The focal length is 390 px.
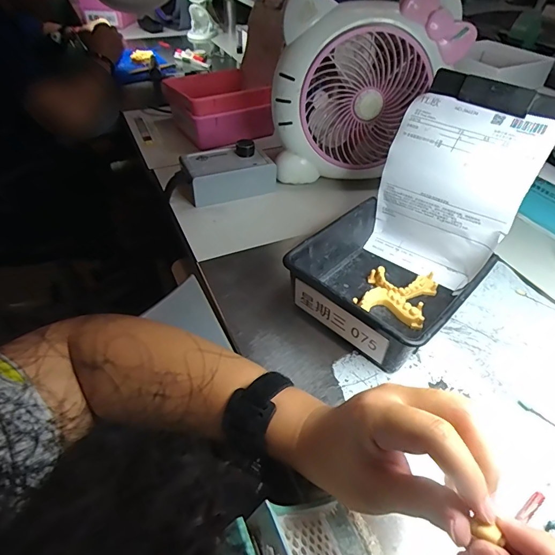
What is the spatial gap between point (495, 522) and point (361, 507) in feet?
0.247

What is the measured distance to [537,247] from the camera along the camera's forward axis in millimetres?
544

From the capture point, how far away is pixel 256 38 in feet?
2.557

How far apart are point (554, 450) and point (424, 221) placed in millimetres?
260

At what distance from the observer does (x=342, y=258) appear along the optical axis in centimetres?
49.6

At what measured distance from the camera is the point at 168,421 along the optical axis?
0.291m

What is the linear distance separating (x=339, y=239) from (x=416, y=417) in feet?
0.946

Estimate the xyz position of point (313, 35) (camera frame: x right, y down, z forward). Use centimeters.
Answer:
(4.8, -32.1, 52.4)

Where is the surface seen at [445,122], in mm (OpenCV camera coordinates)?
(183, -167, 428)

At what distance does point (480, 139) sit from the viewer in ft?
1.340

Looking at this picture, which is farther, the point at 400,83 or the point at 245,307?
the point at 400,83

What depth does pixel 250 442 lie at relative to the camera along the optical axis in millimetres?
290

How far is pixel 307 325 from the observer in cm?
43.3

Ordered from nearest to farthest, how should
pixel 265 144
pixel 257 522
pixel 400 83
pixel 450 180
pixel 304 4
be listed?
1. pixel 257 522
2. pixel 450 180
3. pixel 304 4
4. pixel 400 83
5. pixel 265 144

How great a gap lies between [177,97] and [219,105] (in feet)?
0.600

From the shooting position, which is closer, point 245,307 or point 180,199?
point 245,307

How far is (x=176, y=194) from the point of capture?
0.583 meters

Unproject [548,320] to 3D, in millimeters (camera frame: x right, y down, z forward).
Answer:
(309, 49, 449)

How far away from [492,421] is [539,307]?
0.188 m

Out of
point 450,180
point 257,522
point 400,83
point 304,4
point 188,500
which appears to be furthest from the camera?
point 400,83

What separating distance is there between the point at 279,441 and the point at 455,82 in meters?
0.405

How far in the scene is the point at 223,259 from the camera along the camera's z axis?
50.7 cm

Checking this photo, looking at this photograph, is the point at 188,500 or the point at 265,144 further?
the point at 265,144
